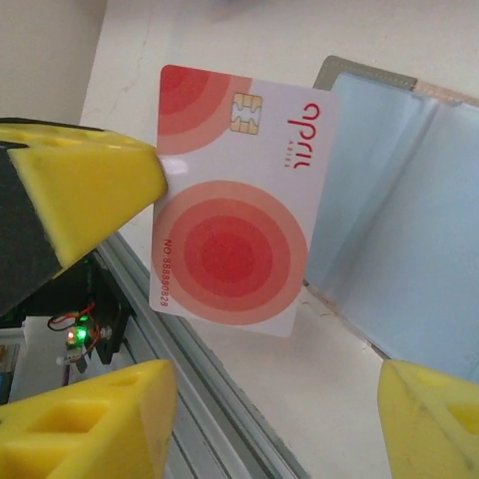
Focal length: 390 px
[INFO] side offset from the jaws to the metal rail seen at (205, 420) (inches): 1.8 to the left
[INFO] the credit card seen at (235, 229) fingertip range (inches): 2.0
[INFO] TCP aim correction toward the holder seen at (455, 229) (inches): 2.4 to the right / 0.6 up
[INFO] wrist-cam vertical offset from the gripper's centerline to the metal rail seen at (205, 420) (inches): 5.7 down
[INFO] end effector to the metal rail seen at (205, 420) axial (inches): 4.0
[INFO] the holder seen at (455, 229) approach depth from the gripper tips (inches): 2.2
